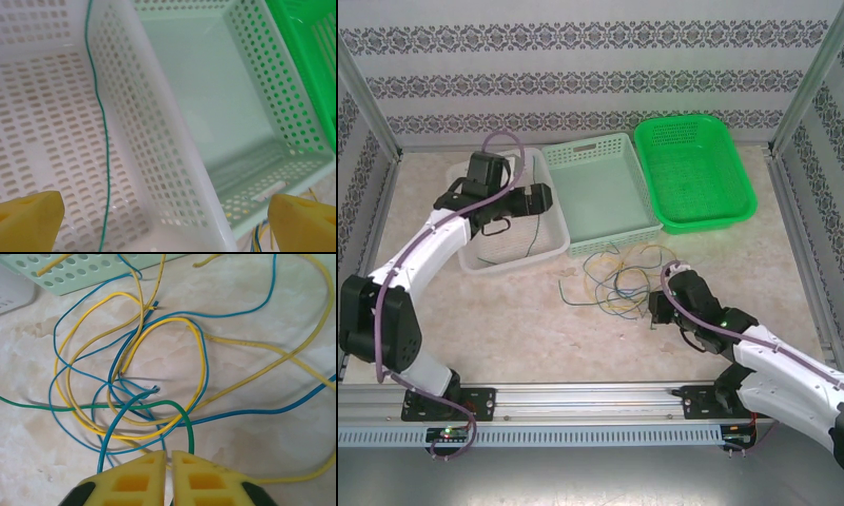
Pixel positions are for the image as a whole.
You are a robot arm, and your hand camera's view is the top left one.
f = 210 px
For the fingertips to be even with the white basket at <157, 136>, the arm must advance 12cm.
